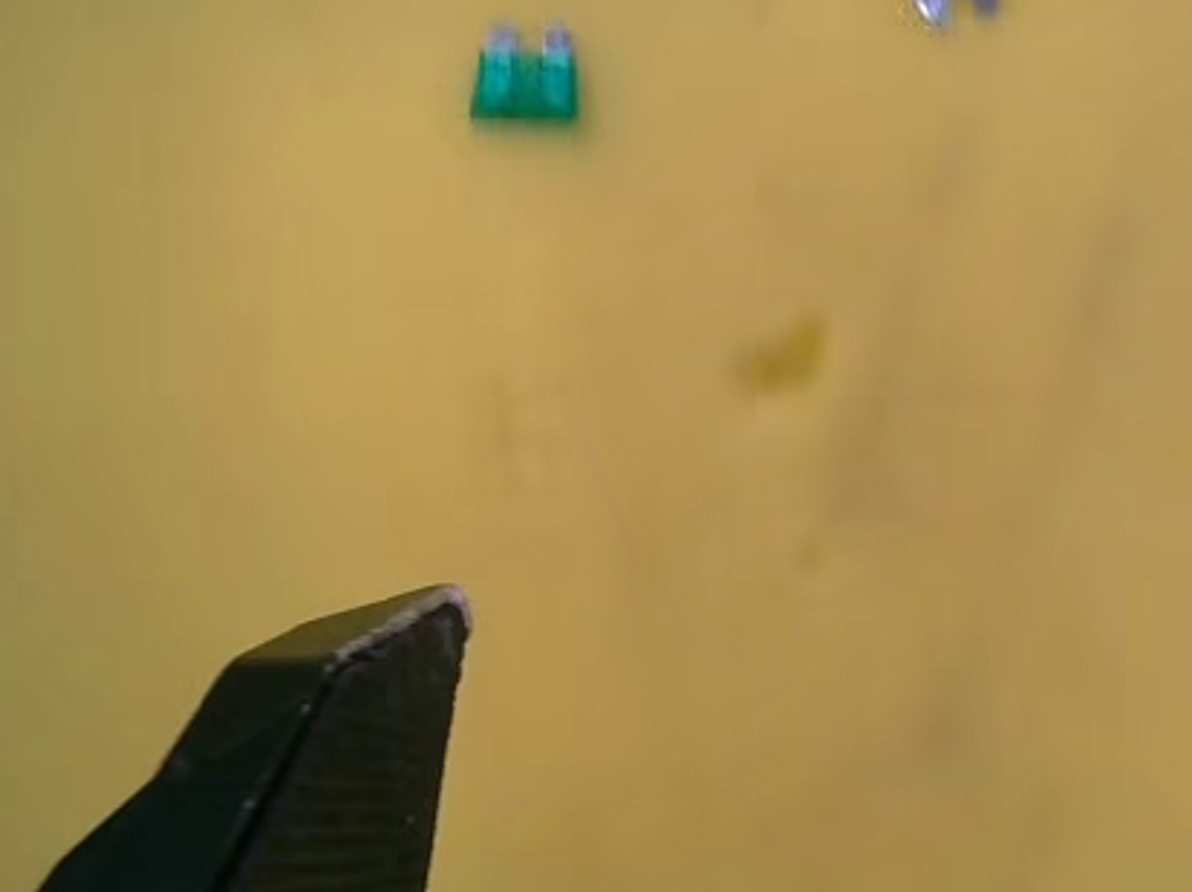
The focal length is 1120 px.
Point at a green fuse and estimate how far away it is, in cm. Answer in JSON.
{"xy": [523, 76], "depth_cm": 20.4}
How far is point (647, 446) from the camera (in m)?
0.192
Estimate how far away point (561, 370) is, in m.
0.194
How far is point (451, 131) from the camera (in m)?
0.203
